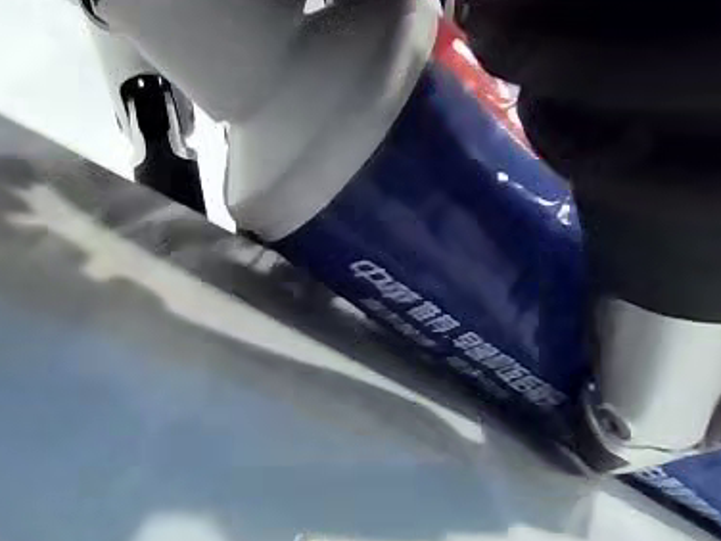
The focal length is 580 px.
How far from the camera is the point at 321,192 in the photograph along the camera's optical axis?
0.088 meters

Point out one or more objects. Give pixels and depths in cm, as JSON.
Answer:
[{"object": "tube", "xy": [461, 263], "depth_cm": 9.4}]

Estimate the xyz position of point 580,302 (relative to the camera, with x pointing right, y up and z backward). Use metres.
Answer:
(0.039, -0.006, -0.103)

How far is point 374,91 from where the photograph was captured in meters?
0.082

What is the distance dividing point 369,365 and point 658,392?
49mm

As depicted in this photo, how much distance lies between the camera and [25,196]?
0.087m

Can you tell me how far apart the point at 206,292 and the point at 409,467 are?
0.044m

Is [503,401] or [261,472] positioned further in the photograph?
[503,401]

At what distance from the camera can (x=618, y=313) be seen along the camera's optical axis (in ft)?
0.291

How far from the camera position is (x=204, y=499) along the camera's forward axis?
0.068 meters

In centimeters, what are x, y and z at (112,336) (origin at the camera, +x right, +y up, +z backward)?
(-3.3, -0.9, -7.7)

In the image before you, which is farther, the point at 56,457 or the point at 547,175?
the point at 547,175

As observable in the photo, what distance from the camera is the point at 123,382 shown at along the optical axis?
2.87 inches

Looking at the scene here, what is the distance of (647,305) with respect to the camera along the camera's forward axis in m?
0.083

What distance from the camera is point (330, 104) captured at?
8.3cm

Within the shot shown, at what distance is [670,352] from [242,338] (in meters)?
0.066

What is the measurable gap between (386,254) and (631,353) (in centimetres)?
4.2

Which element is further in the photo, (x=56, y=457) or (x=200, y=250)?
(x=200, y=250)
